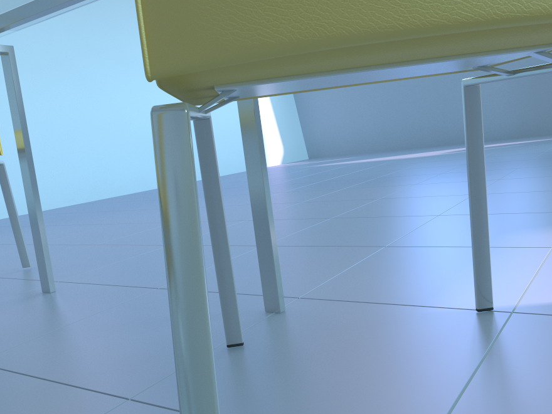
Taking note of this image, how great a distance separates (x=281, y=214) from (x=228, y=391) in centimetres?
140

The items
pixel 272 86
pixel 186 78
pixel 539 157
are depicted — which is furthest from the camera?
pixel 539 157

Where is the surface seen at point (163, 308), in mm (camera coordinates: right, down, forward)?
(-206, 187, 1025)

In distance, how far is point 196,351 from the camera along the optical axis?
342 millimetres

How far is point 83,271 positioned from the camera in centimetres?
146

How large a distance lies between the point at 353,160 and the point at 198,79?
450 centimetres

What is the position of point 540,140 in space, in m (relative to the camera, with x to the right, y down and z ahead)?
(2.06, -0.52, 4.30)

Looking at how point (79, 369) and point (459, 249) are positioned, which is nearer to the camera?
point (79, 369)

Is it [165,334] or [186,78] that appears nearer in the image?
[186,78]

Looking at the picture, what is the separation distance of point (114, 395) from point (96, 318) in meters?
0.36

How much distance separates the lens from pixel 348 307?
897 millimetres

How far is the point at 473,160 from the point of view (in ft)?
2.46

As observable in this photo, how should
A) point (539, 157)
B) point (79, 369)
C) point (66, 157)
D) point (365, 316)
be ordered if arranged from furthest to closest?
point (66, 157)
point (539, 157)
point (365, 316)
point (79, 369)

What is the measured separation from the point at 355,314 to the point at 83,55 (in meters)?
3.60

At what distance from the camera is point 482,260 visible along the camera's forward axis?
78 centimetres

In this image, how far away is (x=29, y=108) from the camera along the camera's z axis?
3.58 m

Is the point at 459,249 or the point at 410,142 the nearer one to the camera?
the point at 459,249

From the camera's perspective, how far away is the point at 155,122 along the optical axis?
35cm

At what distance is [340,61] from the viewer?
0.38m

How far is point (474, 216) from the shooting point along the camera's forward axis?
0.77m

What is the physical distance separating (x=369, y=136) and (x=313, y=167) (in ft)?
4.31

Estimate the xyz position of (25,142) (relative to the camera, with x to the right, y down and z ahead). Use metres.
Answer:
(-0.55, -0.14, 1.23)

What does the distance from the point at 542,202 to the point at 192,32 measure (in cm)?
152
